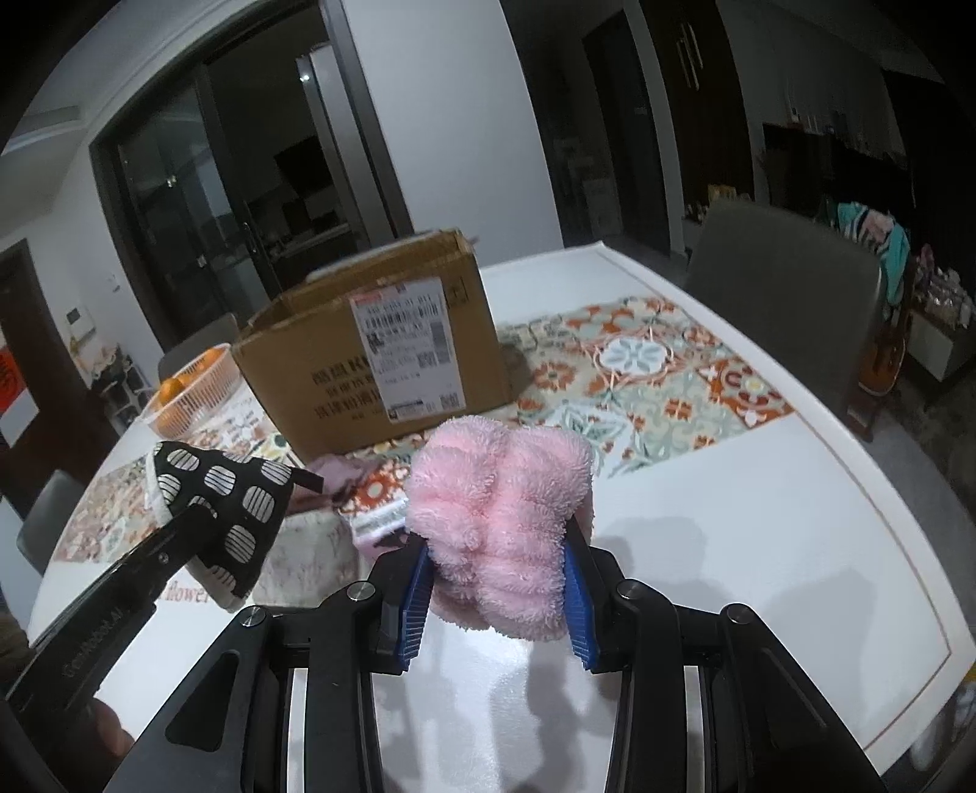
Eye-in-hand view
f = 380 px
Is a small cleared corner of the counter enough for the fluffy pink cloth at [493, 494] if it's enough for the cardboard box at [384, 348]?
Yes
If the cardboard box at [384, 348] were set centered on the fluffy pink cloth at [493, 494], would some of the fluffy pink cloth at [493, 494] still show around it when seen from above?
No
